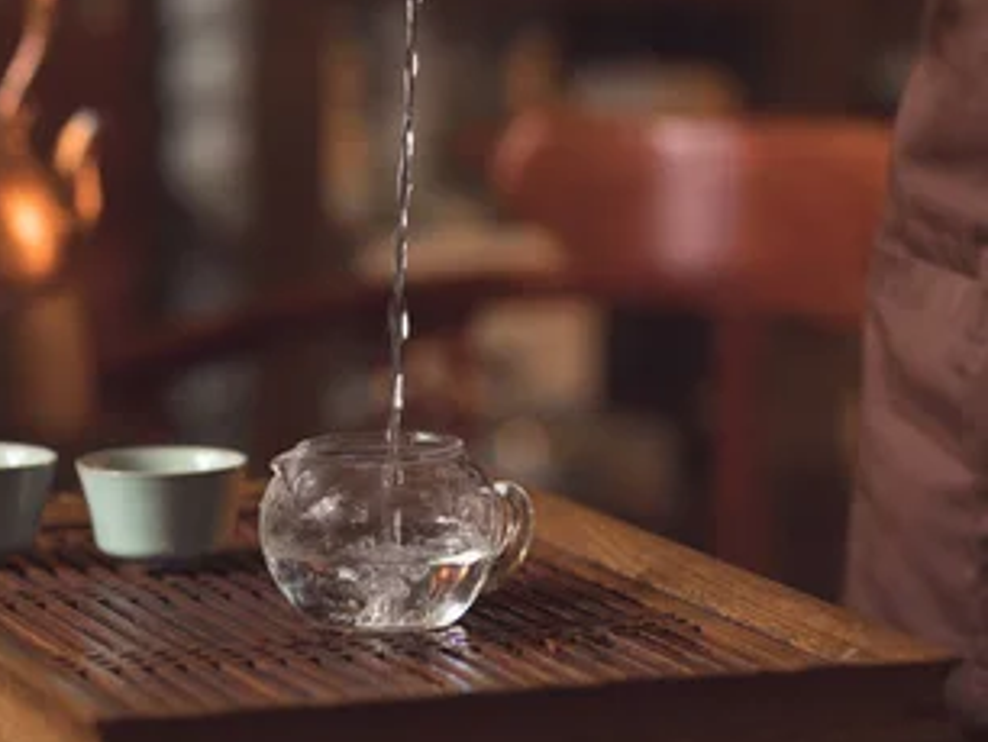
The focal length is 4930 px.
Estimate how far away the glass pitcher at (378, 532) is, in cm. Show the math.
Edges: (257, 532), (532, 532)
Physical size ≈ 9.6 cm
Apparent size = 532 - 257 = 275 px
Distance from the camera = focal length × physical size / apparent size = 4930 × 9.6 / 275 = 172.1 cm
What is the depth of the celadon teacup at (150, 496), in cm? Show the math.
Edges: (77, 475), (245, 475)
Physical size ≈ 6.3 cm
Apparent size = 245 - 77 = 168 px
Distance from the camera = focal length × physical size / apparent size = 4930 × 6.3 / 168 = 184.9 cm
